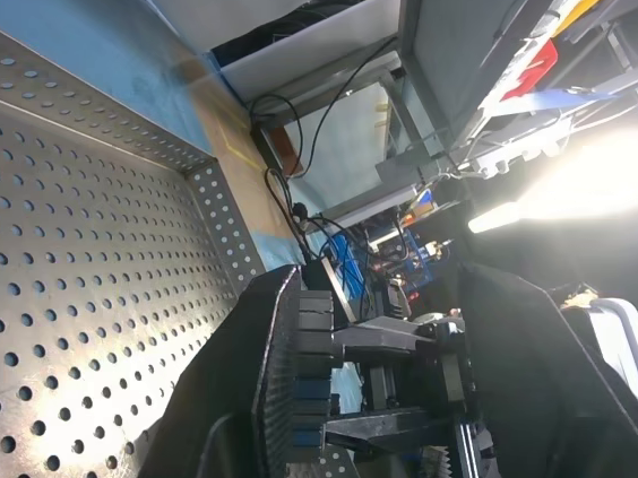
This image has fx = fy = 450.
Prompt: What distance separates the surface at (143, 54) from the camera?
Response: 50.3 cm from the camera.

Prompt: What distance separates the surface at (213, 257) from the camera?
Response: 44.0 cm from the camera.

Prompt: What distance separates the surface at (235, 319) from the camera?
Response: 7.4 cm from the camera.

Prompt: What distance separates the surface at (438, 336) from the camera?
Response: 19.1 cm from the camera.

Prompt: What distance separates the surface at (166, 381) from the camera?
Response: 26.8 cm from the camera.

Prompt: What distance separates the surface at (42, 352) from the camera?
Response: 19.1 cm from the camera.

